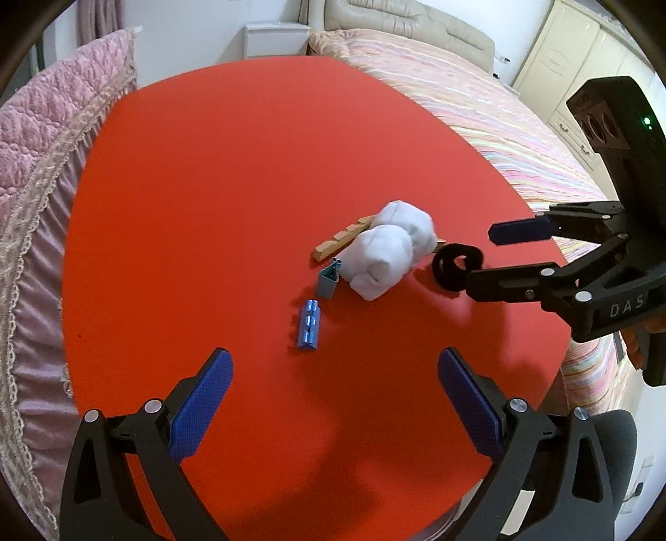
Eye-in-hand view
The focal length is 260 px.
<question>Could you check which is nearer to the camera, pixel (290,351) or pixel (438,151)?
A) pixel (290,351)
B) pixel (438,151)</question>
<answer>A</answer>
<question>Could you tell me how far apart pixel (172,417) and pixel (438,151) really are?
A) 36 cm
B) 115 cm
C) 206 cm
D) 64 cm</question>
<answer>A</answer>
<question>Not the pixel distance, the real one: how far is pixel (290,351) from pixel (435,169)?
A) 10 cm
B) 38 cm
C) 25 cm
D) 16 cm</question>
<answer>C</answer>
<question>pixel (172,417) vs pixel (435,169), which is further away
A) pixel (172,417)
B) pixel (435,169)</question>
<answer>B</answer>
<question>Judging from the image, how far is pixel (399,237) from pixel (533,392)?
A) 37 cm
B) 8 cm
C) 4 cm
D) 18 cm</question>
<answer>D</answer>
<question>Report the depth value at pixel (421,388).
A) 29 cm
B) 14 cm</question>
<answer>B</answer>
